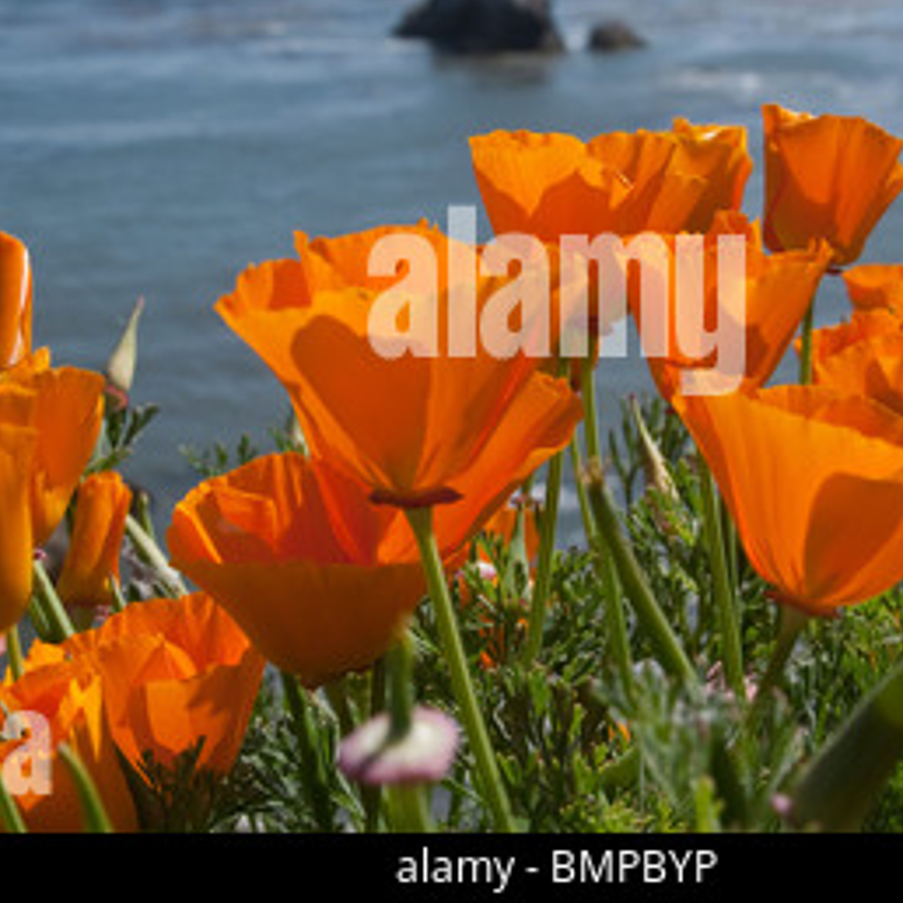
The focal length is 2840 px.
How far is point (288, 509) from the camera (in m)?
0.54
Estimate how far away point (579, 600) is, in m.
0.65
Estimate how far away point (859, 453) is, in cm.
49.8
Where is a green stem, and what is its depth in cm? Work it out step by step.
Position in the image: (460, 673)
Edge pixels: (414, 509), (505, 831)
Span in the image = √((505 - 414)² + (831 - 509)²) = 335 px
True span ≈ 5.8 cm
Depth = focal length × true span / span in the image = 2840 × 5.8 / 335 = 49.2 cm
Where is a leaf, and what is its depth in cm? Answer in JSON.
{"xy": [873, 740], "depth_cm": 43.8}
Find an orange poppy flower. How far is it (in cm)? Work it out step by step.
Position in the image: (407, 383)
Edge pixels: (218, 302), (558, 449)
Span in the image = √((558 - 218)² + (449 - 302)²) = 370 px
True span ≈ 6.5 cm
Depth = focal length × true span / span in the image = 2840 × 6.5 / 370 = 49.9 cm
